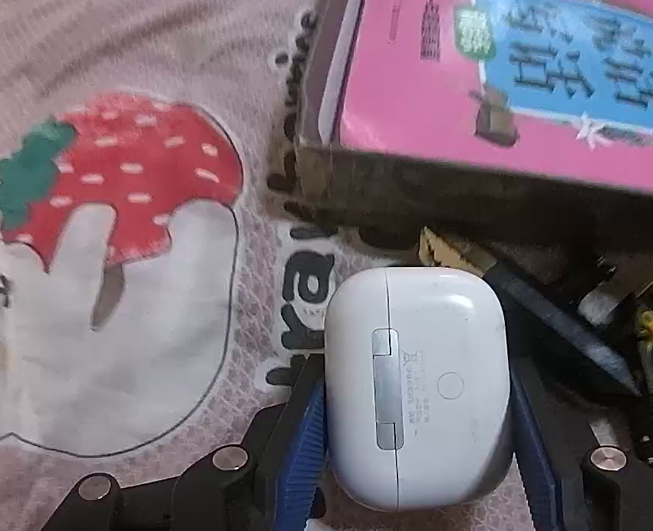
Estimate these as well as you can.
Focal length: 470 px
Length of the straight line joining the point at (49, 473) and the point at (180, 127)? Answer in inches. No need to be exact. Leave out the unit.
5
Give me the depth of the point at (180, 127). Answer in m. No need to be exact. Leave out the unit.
0.18
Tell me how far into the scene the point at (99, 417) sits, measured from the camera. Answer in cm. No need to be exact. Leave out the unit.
13
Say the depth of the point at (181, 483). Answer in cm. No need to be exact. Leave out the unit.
7
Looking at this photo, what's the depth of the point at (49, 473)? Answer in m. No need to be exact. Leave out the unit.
0.13
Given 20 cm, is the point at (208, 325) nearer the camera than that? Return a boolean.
true
